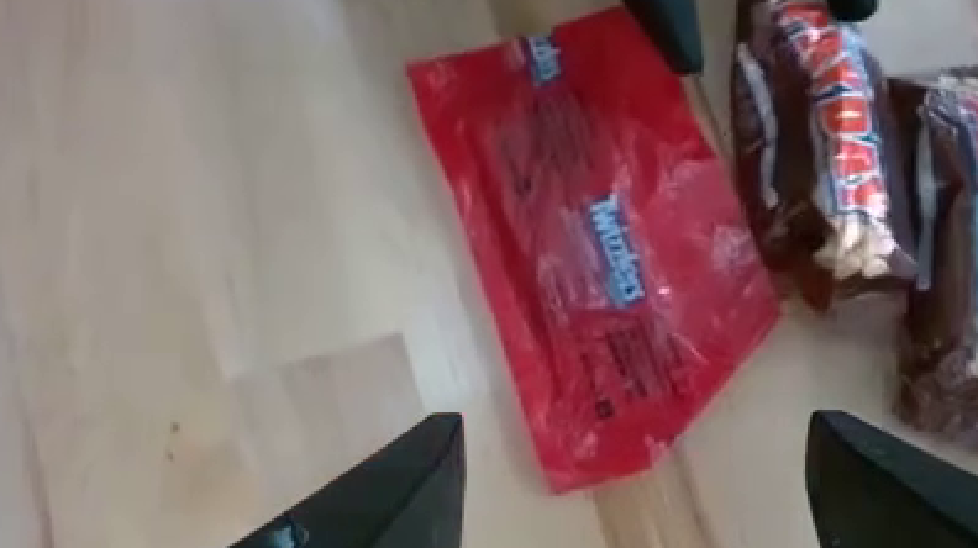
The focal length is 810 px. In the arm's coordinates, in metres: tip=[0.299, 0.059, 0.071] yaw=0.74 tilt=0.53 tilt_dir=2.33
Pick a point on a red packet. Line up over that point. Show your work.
Red packet: pixel (598, 238)
Spot straight below the gripper: (633, 458)
Offset right in the picture ≈ -0.007 m
Offset up in the picture ≈ 0.050 m
Picture right, in the arm's axes = (cos(yaw), sin(yaw)) = (cos(0.74), sin(0.74)) = (0.738, 0.674)
Picture up, in the arm's axes = (-sin(yaw), cos(yaw)) = (-0.674, 0.738)
Move = offset right · picture right + offset up · picture up = -0.007 · (0.738, 0.674) + 0.050 · (-0.674, 0.738) = (-0.039, 0.032) m
Target = tip + move = (0.299, 0.059) + (-0.039, 0.032) = (0.260, 0.091) m
Distance to move = √((-0.039)² + 0.032²) = 0.050 m
Lined up before moving (within 0.02 m)? 0.050 ≥ 0.02, so no
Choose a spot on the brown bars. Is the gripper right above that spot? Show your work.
Brown bars: pixel (897, 201)
Spot straight below the gripper: (633, 458)
Offset right in the picture ≈ 0.060 m
Offset up in the picture ≈ 0.057 m
Picture right, in the arm's axes = (cos(yaw), sin(yaw)) = (cos(0.74), sin(0.74)) = (0.738, 0.674)
Picture up, in the arm's axes = (-sin(yaw), cos(yaw)) = (-0.674, 0.738)
Move = offset right · picture right + offset up · picture up = 0.060 · (0.738, 0.674) + 0.057 · (-0.674, 0.738) = (0.006, 0.083) m
Target = tip + move = (0.299, 0.059) + (0.006, 0.083) = (0.305, 0.142) m
Distance to move = √(0.006² + 0.083²) = 0.083 m
Lined up (within 0.02 m)? 0.083 ≥ 0.02, so no
